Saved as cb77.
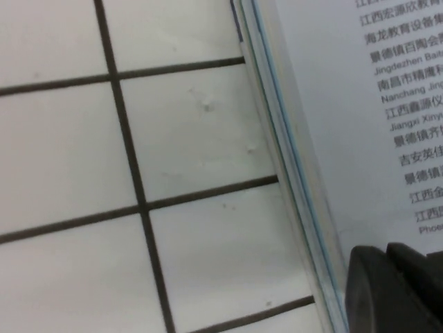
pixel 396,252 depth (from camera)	10.5 centimeters
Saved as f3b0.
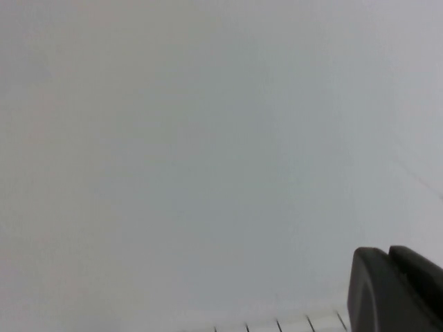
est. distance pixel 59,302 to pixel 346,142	44.8 centimeters
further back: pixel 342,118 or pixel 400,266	pixel 342,118
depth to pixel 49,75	46.6 centimeters
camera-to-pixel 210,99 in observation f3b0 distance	51.0 centimeters
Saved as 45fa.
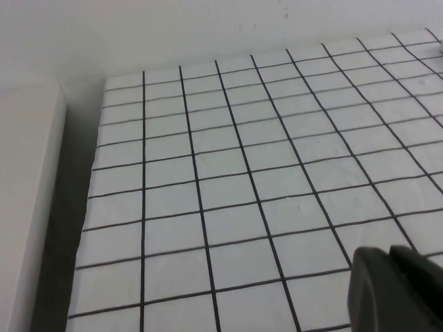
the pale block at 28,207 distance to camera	39.1 centimeters
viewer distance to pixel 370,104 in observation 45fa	46.7 centimeters
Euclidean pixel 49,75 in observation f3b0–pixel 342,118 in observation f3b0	36.1 centimeters
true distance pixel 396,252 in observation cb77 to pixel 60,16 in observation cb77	13.8 centimeters
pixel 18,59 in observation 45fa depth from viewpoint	54.5 centimeters
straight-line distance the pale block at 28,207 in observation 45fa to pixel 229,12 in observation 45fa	34.4 centimeters
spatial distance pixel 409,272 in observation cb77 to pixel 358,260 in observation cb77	1.4 centimeters
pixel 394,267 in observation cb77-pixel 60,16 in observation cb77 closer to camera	pixel 394,267 in observation cb77
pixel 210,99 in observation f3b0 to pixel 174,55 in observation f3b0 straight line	6.7 centimeters
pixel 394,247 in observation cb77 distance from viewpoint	11.0 centimeters
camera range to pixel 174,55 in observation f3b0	48.2 centimeters
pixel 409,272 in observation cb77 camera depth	9.5 centimeters
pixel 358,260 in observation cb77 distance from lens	10.6 centimeters
